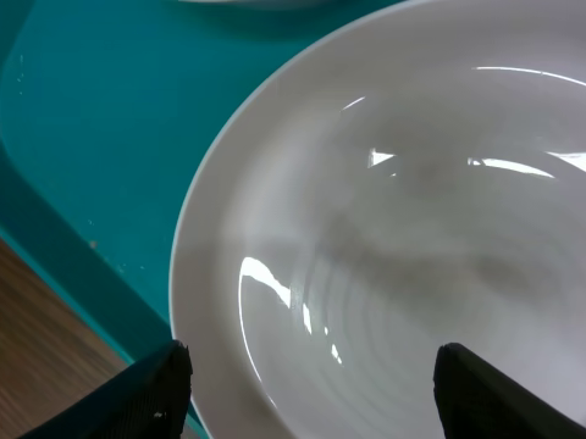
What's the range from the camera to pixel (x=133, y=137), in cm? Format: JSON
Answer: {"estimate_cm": 15.0}
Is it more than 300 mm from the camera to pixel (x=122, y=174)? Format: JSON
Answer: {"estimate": false}
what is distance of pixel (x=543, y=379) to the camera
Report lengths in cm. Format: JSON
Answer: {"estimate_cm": 12.1}
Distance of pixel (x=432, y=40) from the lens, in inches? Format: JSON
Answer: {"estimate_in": 4.0}
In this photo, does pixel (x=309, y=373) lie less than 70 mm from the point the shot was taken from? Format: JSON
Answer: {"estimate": false}
